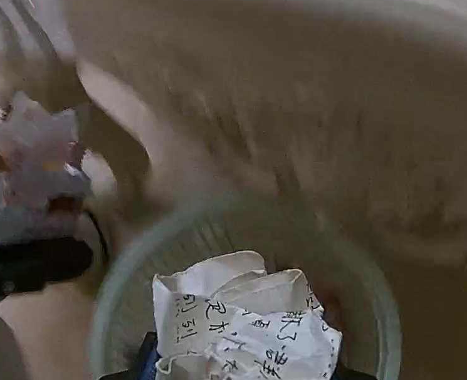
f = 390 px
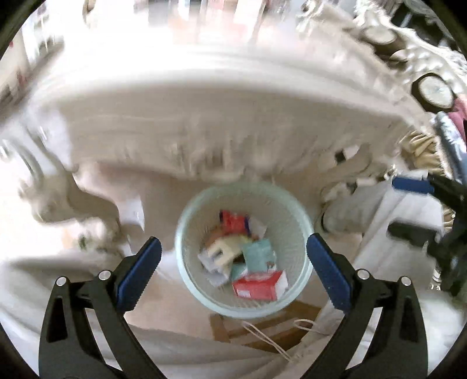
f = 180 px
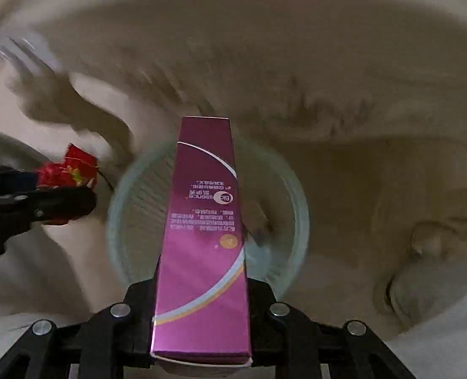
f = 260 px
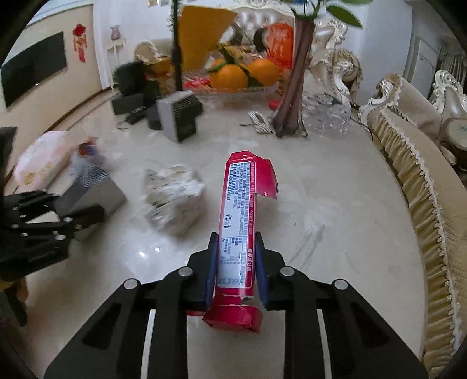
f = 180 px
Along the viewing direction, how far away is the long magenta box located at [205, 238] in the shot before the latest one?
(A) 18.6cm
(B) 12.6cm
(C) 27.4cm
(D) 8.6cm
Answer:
D
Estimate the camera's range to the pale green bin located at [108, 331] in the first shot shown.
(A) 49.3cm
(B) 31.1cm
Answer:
B
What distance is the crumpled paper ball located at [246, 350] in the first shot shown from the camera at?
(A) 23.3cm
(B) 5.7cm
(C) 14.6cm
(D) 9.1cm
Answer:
D
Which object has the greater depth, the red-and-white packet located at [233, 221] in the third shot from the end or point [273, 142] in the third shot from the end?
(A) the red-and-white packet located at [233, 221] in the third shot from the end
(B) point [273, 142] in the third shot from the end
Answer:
A
